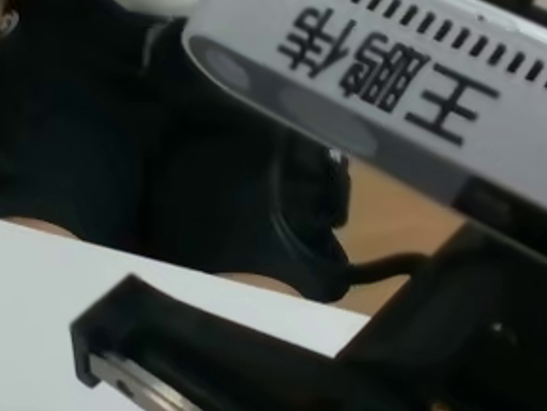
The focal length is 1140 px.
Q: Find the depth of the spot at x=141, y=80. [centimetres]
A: 97.8 cm.
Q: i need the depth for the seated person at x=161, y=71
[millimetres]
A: 977 mm.
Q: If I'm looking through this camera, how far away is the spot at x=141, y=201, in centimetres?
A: 95.7 cm.
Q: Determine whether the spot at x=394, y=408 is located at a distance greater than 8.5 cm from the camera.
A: Yes.
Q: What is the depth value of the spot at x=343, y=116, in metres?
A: 0.163 m.
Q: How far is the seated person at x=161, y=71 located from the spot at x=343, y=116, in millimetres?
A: 827 mm.
